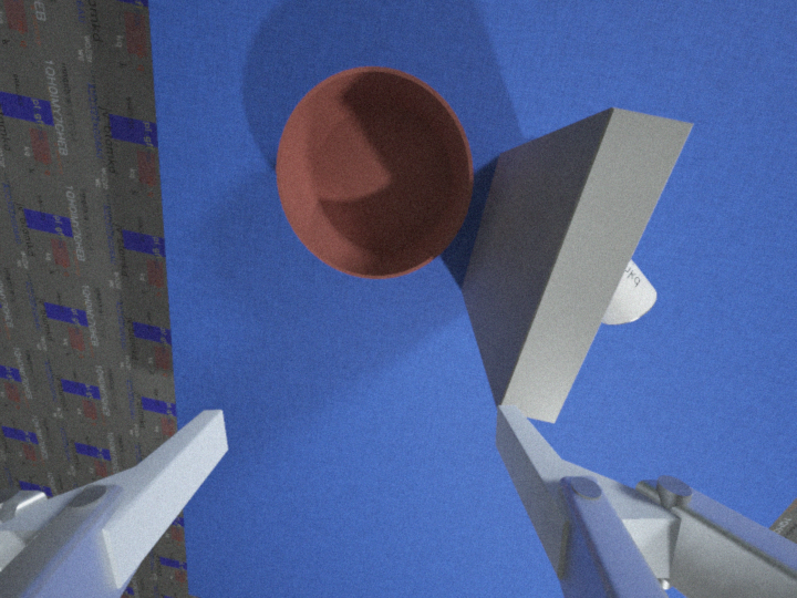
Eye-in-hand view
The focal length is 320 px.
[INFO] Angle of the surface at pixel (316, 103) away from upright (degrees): 5 deg
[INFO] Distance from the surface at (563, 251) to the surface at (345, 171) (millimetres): 240 millimeters
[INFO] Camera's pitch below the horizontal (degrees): 69 deg
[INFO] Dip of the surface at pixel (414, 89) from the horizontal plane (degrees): 84 deg
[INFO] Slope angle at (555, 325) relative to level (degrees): 0 deg
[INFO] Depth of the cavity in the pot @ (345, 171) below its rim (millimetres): 62 millimeters
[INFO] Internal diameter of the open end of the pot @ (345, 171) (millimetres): 152 millimeters
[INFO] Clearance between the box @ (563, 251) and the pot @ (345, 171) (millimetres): 24 millimeters
